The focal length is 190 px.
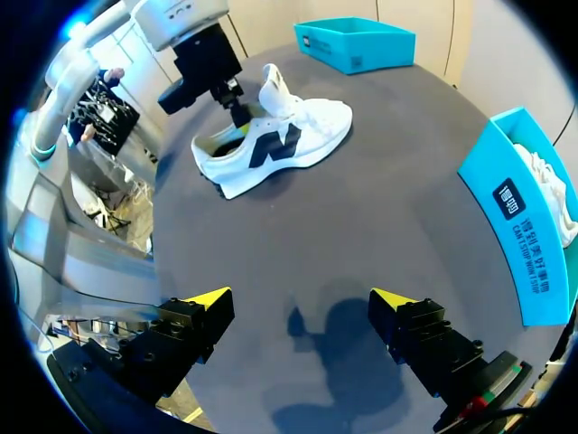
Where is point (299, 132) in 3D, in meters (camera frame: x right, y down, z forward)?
(-0.004, -0.144, 0.280)

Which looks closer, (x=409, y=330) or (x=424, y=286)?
(x=409, y=330)

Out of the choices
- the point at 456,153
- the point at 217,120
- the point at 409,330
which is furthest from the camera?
the point at 217,120

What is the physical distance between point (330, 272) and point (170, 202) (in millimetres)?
394

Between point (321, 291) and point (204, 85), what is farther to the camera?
point (321, 291)

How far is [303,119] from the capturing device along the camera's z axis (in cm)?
26.8

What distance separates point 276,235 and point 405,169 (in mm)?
245

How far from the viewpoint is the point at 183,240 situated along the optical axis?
1.072ft

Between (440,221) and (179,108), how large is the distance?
0.40 meters

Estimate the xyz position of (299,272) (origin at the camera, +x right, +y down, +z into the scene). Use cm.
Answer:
(-0.3, 7.1, 26.4)

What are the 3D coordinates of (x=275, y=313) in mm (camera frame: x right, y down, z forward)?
(-38, 130, 249)

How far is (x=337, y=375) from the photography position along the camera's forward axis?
198 millimetres

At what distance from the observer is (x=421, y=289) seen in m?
0.22

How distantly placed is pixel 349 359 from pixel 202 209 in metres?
0.36

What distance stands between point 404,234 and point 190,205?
1.332 feet

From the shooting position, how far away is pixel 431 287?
0.21 metres

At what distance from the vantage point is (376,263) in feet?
0.81

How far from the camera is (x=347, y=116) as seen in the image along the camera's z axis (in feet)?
0.96

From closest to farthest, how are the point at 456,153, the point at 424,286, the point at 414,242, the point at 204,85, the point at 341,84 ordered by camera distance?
the point at 204,85, the point at 424,286, the point at 414,242, the point at 456,153, the point at 341,84

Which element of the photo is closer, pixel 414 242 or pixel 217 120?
pixel 414 242

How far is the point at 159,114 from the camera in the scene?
1.35 m

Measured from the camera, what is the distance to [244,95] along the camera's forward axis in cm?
47.9

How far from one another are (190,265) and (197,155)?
0.20 metres
